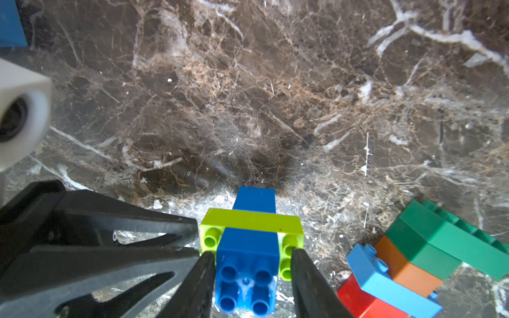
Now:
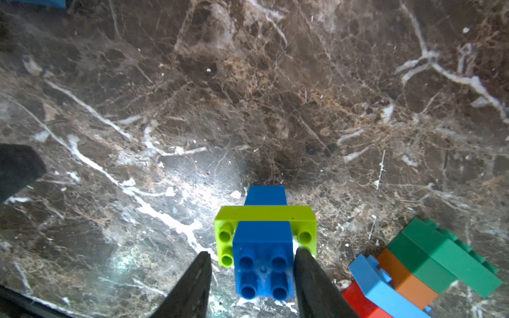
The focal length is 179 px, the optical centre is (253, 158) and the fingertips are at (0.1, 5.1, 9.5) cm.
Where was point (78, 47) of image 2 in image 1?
[47, 81]
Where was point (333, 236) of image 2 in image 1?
[325, 228]
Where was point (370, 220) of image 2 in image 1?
[363, 208]
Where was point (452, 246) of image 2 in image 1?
[452, 229]
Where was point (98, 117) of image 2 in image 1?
[79, 144]
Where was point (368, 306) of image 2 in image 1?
[366, 297]
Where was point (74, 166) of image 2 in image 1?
[69, 193]
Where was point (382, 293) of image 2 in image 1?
[378, 284]
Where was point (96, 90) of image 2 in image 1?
[72, 119]
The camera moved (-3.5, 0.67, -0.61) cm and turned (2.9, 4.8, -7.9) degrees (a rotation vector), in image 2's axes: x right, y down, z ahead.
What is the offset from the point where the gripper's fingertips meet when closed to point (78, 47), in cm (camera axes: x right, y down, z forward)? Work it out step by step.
Same point in image 1: (47, 81)
Lens distortion: small
With the camera's turn undone = (47, 81) rotated by (-2.9, -4.8, 7.9) degrees = (28, 54)
Shift in x = 28 - 78 = -50 px
Pixels from centre = 28 - 253 = -225 px
Depth = (focal length · move right - pixels from centre · move ahead) / shift = (179 · (-3.5) - (-225) · (-0.61)) / (-50) = (-626.5 - 137.25) / (-50) = -763.75 / (-50) = 15.3 cm
Right of the camera ≈ -15.1 cm
Down from the camera ≈ -8.9 cm
From the fingertips = (right, down, depth) - fingertips = (-15.1, -8.9, 15.3) - (0.1, 5.1, 9.5) = (-15.2, -14.0, 5.8) cm
If I closed now, would that point be between the fingertips? no
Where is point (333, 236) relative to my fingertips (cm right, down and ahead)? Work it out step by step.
Same point in image 1: (325, 228)
Lens distortion: small
With the camera's turn undone = (325, 228) rotated by (-2.9, -4.8, 7.9) degrees = (299, 245)
Shift in x = 299 - 333 = -34 px
Pixels from centre = 299 - 253 = 46 px
Depth = (focal length · move right - pixels from centre · move ahead) / shift = (179 · (-3.5) - 46 · (-0.61)) / (-34) = (-626.5 - (-28.06)) / (-34) = -598.44 / (-34) = 17.6 cm
Right of the camera ≈ 7.9 cm
Down from the camera ≈ 7.2 cm
From the fingertips = (right, down, depth) - fingertips = (7.9, 7.2, 17.6) - (0.1, 5.1, 9.5) = (7.8, 2.1, 8.1) cm
If I closed now, would that point be between the fingertips? no
